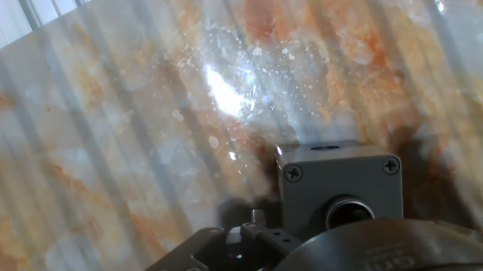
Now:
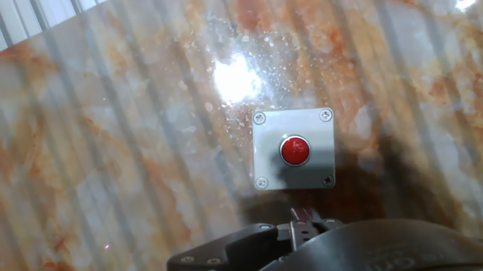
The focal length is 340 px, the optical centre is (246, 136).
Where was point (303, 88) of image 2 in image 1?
[337, 111]
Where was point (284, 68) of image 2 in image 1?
[310, 86]
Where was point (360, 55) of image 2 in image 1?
[408, 65]
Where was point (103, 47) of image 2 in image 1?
[70, 70]
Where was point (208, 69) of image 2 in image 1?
[210, 93]
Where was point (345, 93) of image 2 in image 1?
[392, 116]
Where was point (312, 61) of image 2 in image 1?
[347, 76]
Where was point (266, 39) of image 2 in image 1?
[284, 51]
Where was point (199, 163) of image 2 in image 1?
[204, 216]
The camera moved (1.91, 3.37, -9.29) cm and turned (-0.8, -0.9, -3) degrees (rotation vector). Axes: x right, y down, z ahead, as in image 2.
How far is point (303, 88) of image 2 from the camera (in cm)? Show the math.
Match in image 1: (337, 111)
Lens distortion: small
With the camera's turn undone = (337, 111) rotated by (0.8, 0.9, 3) degrees = (344, 111)
Parallax in x = 344 - 303 = 41 px
Pixels from centre = 344 - 246 = 98 px
Depth = (focal length * move right - pixels from centre * move ahead) / parallax = (340 * 1.91 - 98 * (-9.29)) / 41 = (649.4 - (-910.42)) / 41 = 1559.82 / 41 = 38.0 cm
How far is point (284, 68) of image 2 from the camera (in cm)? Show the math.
Match in image 1: (310, 86)
Lens distortion: small
With the camera's turn undone = (310, 86) rotated by (0.8, 0.9, 3) degrees = (318, 85)
Parallax in x = 318 - 284 = 34 px
Pixels from centre = 318 - 246 = 72 px
Depth = (focal length * move right - pixels from centre * move ahead) / parallax = (340 * 1.91 - 72 * (-9.29)) / 34 = (649.4 - (-668.88)) / 34 = 1318.28 / 34 = 38.8 cm
